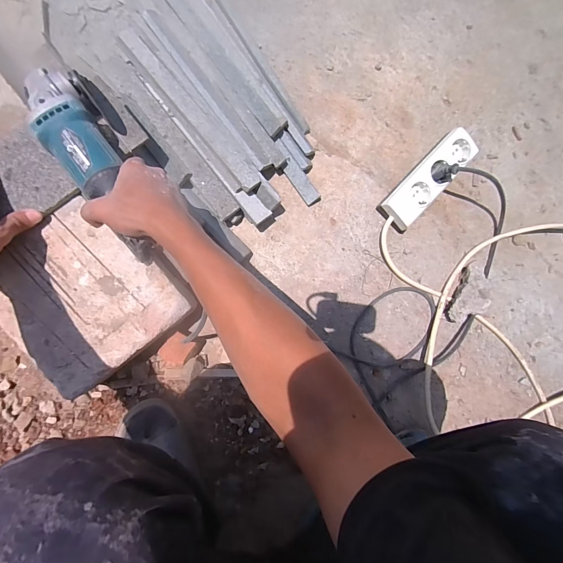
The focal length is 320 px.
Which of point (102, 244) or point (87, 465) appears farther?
point (102, 244)

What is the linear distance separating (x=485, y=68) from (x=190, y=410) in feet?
2.660

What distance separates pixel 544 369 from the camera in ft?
1.908

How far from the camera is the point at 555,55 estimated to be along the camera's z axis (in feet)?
2.032

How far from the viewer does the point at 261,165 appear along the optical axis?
1.662ft

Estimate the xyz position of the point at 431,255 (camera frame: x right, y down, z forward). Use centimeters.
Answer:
(26.7, -4.6, 57.2)

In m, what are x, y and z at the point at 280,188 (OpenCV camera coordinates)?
(-0.002, -0.160, 0.552)

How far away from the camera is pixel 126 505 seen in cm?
16.0

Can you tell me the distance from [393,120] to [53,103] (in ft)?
1.680

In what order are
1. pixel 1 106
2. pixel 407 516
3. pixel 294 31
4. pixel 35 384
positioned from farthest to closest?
pixel 294 31
pixel 35 384
pixel 1 106
pixel 407 516

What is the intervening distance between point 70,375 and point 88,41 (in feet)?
1.732

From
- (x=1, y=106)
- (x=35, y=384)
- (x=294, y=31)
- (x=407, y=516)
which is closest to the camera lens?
(x=407, y=516)

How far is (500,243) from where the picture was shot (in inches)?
22.84

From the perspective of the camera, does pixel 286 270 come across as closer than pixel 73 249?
No

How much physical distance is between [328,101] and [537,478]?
0.579m

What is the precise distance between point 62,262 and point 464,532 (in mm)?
479

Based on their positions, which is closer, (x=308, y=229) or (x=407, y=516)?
(x=407, y=516)

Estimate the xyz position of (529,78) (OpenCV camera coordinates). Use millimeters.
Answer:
(470, -385, 608)

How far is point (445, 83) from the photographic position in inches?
23.40

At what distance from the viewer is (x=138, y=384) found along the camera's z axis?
1.680 ft

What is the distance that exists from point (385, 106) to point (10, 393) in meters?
0.780

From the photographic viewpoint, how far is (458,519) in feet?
0.521

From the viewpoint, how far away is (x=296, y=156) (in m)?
0.532
